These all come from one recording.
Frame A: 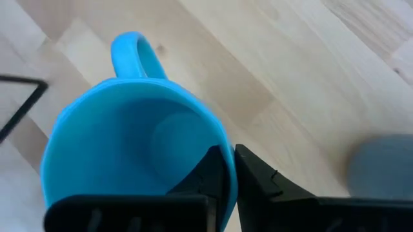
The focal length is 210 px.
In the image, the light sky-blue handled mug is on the left.
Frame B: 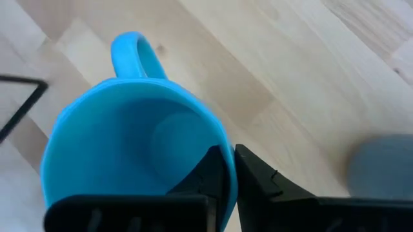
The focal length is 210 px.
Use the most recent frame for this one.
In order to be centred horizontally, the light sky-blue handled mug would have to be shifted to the right.
